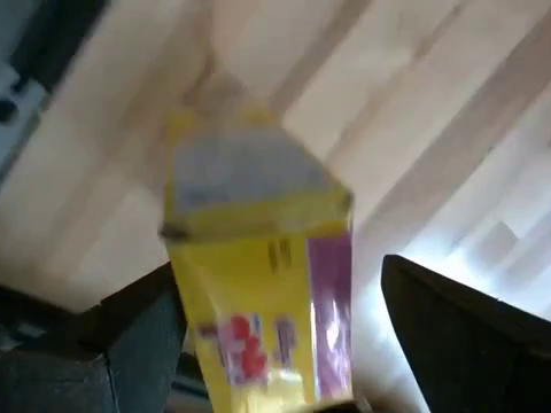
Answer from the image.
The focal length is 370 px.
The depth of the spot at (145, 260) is 0.209 m.
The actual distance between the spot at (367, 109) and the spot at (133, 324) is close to 0.181 m.
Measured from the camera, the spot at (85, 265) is 0.199 m away.
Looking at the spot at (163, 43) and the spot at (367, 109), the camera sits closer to the spot at (163, 43).
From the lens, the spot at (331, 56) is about 0.191 m away.
